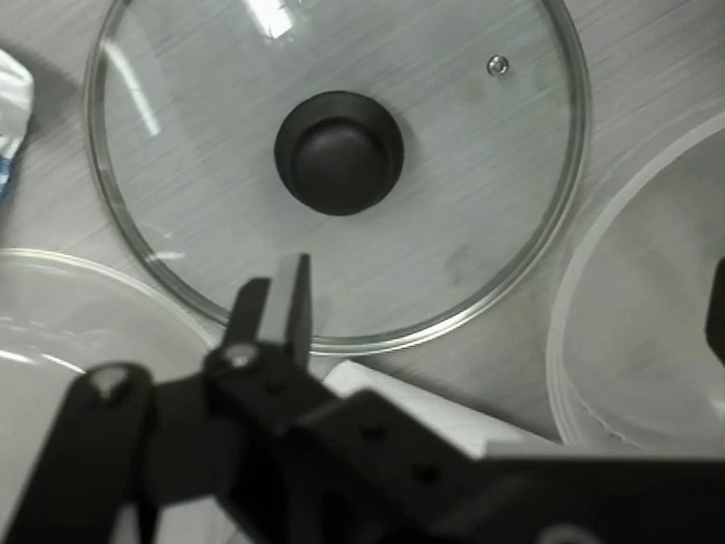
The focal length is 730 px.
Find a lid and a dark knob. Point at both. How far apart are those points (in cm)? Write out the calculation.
Lid: pixel (336, 81), depth ≈ 36.1 cm
Dark knob: pixel (341, 146), depth ≈ 31.0 cm
Gap across the image ≈ 3.6 cm
Depth gap = 36.1 - 31.0 = 5.1 cm
Straight-line distance = √(gap across the image² + depth gap²) = √(3.6² + 5.1²) = 6.2 cm
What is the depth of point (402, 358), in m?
0.417
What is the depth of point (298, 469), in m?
0.097
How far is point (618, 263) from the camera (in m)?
0.396
